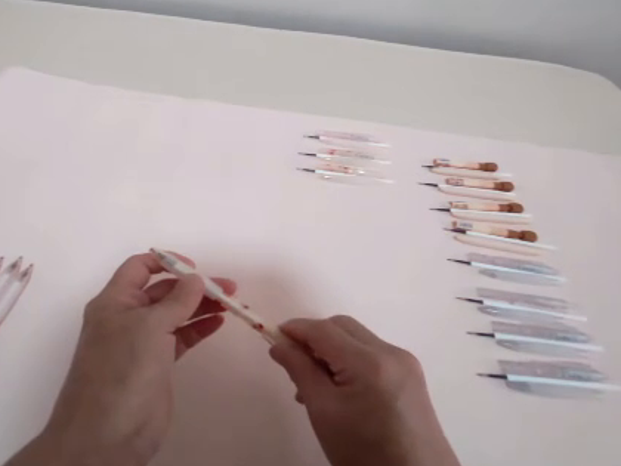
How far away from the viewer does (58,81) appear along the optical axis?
1.736 ft

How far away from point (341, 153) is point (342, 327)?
0.300 m

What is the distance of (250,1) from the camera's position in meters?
0.664

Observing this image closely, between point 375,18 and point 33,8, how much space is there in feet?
1.796

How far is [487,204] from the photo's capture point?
553 mm

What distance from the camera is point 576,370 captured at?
1.520 feet

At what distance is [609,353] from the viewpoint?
479 millimetres

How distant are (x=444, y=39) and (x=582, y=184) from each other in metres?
0.360

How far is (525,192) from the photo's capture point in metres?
0.578

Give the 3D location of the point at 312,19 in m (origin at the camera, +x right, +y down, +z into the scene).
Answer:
(0.011, -0.463, 0.689)

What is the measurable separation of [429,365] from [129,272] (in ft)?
0.835

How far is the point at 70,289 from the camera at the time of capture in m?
0.393

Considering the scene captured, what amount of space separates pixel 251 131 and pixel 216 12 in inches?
13.93

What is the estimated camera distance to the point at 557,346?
471 mm

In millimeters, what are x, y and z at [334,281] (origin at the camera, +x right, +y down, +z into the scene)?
(18, 51, 463)

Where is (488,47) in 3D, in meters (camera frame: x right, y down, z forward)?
(0.298, -0.402, 0.742)

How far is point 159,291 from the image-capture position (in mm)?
323
